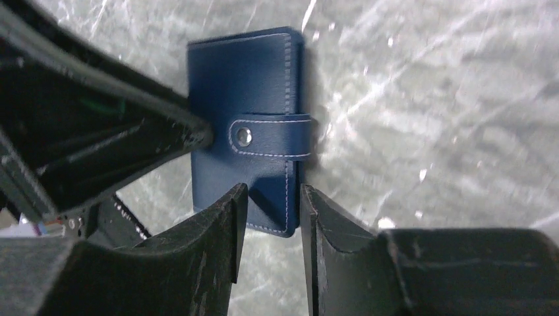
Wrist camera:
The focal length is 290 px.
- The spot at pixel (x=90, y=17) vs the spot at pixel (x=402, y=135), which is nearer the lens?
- the spot at pixel (x=402, y=135)
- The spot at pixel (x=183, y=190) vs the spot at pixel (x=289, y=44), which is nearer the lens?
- the spot at pixel (x=289, y=44)
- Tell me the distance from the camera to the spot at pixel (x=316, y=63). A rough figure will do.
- 14cm
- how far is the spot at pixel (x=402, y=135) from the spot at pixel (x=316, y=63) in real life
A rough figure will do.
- 5cm
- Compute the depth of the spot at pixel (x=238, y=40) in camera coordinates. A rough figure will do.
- 15cm
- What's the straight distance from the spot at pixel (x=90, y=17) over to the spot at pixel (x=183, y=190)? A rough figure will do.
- 18cm
